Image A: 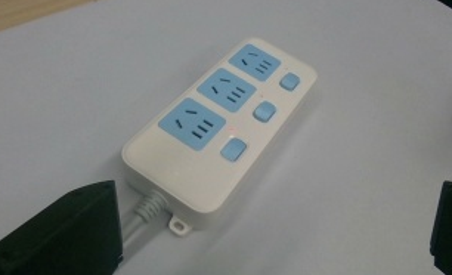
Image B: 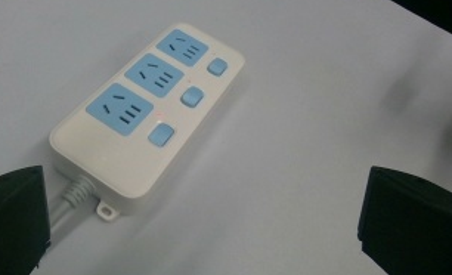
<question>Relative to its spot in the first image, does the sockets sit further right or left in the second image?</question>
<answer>Left.</answer>
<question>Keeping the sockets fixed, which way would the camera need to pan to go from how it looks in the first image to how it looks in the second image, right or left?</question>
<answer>Right.</answer>
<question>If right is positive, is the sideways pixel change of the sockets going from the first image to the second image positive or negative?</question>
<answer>Negative.</answer>
